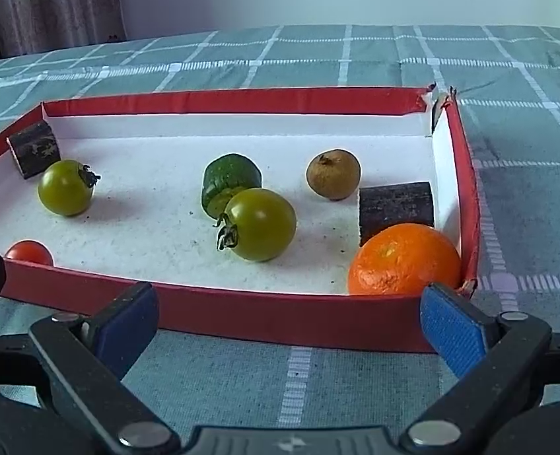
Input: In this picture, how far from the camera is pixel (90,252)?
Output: approx. 25.9cm
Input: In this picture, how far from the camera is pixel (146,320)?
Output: approx. 11.8cm
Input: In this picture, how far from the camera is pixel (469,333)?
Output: approx. 9.8cm
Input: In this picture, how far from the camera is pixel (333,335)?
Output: approx. 18.7cm
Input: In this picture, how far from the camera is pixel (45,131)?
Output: approx. 32.7cm
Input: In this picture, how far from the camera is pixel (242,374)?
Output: approx. 19.0cm
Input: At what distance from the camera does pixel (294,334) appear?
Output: approx. 19.2cm
